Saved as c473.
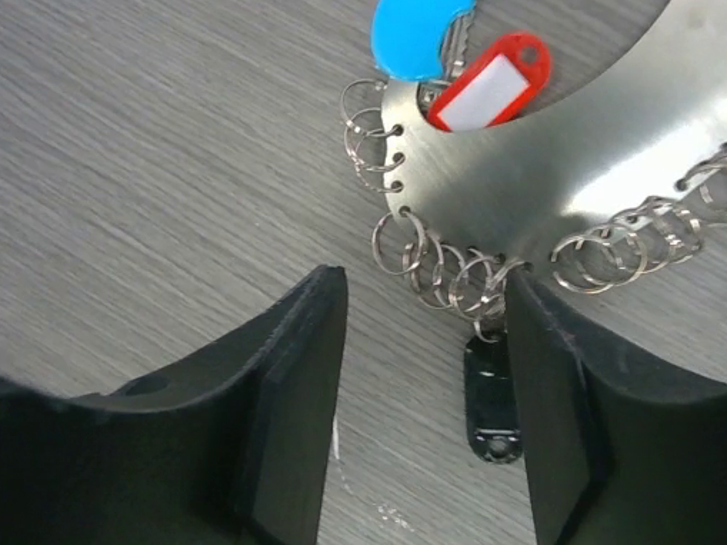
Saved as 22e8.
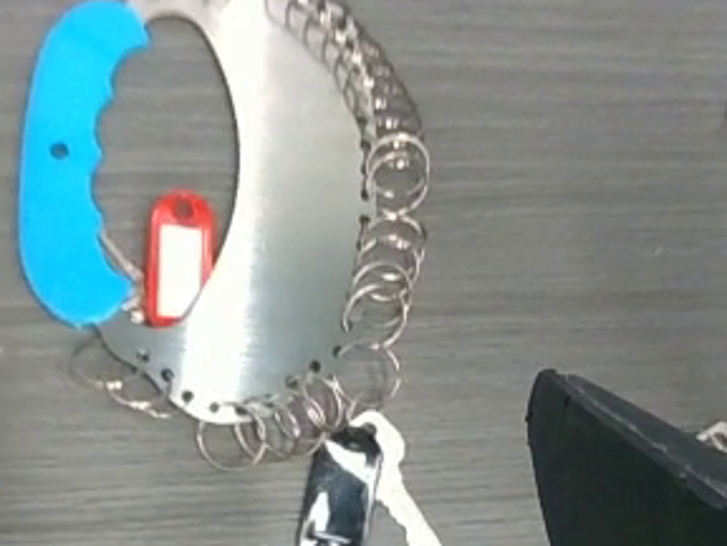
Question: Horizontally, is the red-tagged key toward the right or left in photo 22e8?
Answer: left

